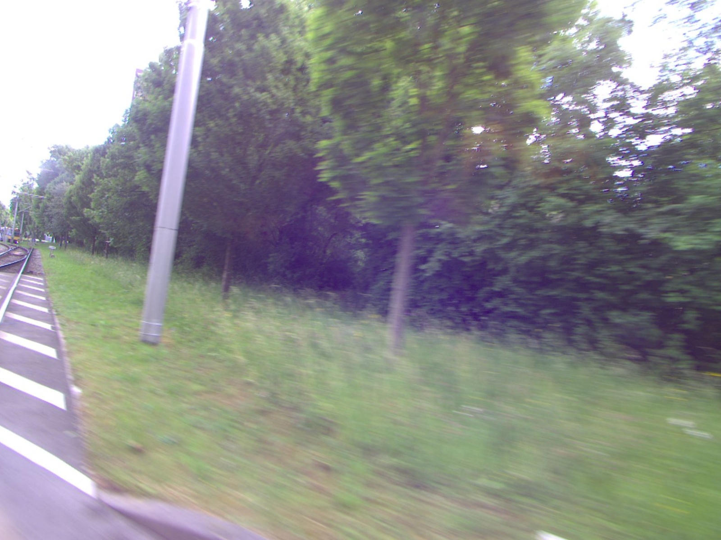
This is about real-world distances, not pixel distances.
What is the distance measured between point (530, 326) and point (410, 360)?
211 inches

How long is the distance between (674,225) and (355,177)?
248 inches

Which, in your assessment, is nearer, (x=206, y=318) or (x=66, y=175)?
(x=206, y=318)

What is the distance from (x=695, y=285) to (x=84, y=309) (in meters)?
12.5

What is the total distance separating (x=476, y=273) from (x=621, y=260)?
12.1ft

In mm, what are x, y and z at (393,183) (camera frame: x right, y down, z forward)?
(431, -1069, 5739)

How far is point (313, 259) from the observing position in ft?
75.2

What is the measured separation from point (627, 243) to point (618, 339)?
1.98 meters

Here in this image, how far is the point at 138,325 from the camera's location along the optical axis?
9303mm

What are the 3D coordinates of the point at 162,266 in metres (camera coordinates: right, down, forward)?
(-3.43, -0.06, 7.84)

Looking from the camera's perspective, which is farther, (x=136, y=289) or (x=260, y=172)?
(x=136, y=289)

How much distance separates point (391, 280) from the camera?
13009 millimetres

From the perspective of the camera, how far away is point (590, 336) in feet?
30.0

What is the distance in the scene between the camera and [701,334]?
857 cm

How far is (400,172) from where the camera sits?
604 centimetres

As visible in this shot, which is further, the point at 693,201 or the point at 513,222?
the point at 513,222

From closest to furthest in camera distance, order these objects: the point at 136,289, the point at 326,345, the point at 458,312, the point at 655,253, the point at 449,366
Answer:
the point at 449,366 → the point at 326,345 → the point at 655,253 → the point at 458,312 → the point at 136,289

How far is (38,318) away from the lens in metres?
8.85

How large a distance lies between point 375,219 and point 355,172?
2.80ft

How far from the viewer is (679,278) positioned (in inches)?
323

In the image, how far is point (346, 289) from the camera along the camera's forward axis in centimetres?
2188

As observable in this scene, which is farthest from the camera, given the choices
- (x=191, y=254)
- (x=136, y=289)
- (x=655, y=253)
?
(x=191, y=254)

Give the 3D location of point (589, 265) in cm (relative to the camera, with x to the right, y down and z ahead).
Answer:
(486, -8, 928)
